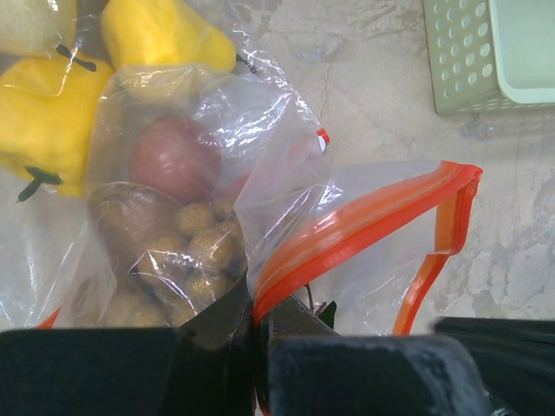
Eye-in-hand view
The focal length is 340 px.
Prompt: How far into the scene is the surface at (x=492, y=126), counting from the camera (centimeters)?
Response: about 32.6 centimeters

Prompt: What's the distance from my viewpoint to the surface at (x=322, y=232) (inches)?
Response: about 3.8 inches

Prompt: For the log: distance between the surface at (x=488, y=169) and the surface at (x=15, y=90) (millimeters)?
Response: about 377 millimeters

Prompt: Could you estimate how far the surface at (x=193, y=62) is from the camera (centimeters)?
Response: about 22.1 centimeters

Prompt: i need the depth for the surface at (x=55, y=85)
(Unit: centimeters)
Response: about 18.9 centimeters

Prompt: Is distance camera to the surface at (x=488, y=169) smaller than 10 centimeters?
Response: no

